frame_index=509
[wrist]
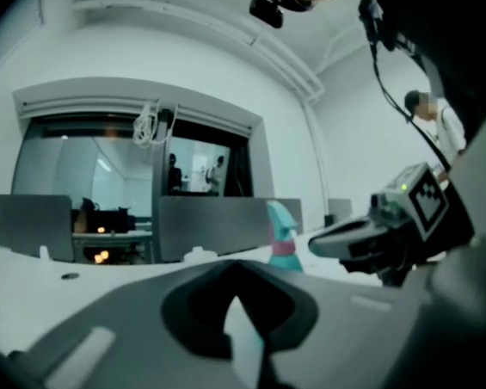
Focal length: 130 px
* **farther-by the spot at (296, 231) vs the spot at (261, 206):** 0.12 metres
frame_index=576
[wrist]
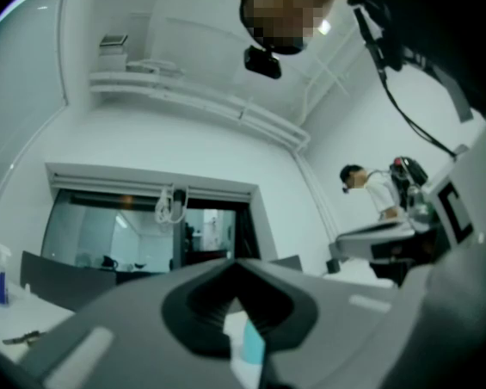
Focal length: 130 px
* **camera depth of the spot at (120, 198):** 1.01 metres
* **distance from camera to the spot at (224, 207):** 1.53 metres
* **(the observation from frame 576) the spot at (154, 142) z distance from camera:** 1.04 metres
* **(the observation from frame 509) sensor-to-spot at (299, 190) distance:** 1.22 metres
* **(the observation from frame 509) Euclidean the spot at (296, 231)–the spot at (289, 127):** 1.18 metres
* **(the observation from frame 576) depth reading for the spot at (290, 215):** 1.39 metres
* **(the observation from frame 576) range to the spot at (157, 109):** 1.32 metres
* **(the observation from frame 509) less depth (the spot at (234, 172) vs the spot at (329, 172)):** the spot at (234, 172)
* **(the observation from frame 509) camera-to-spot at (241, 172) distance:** 1.25 metres
